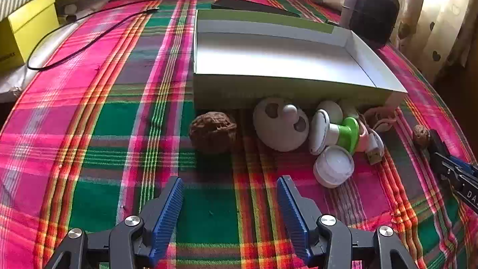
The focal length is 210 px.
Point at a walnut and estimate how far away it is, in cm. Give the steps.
Location: (213, 131)
Edges: (189, 132), (236, 132)
Size in pixels = 236 - 189 = 47 px
Real size ~ 3.0 cm
Depth = focal length * real size / size in pixels = 210 * 3.0 / 47 = 13.4 cm
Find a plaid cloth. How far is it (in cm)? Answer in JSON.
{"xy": [94, 136], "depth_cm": 14.1}
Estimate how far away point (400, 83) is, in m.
0.182
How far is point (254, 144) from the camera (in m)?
0.153
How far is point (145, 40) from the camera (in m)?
0.238
